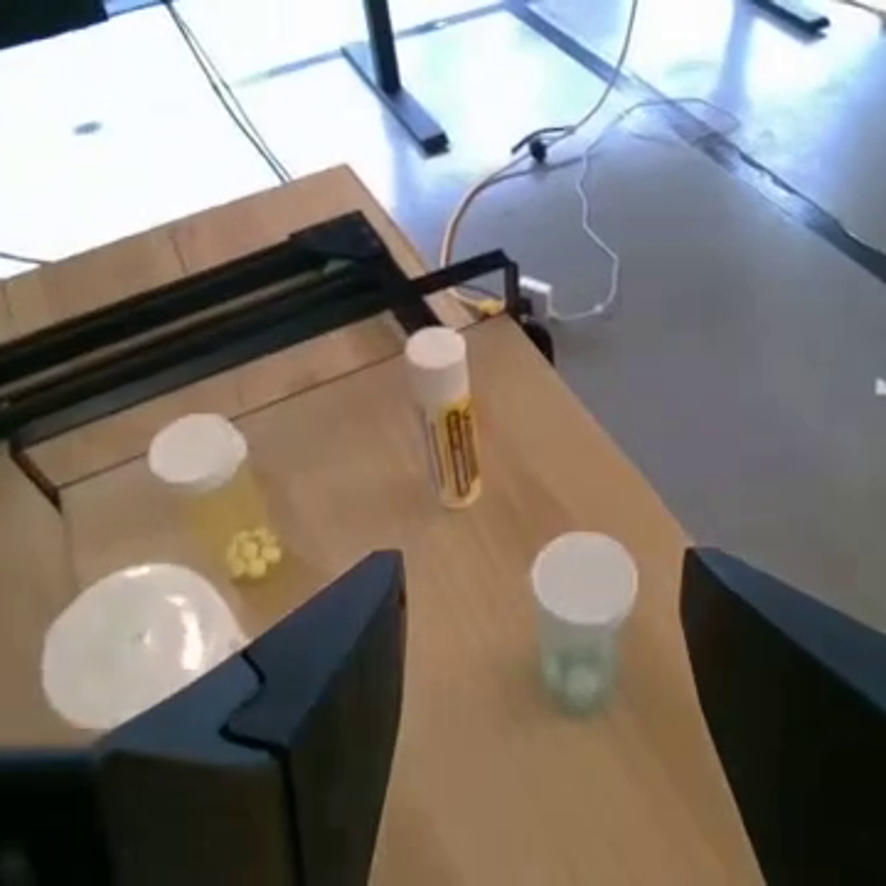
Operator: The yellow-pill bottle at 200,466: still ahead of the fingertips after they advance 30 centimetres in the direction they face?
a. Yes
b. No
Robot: b.
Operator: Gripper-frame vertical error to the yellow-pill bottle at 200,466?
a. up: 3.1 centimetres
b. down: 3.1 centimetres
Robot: b.
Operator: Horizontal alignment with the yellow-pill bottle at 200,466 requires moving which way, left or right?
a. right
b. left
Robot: b.
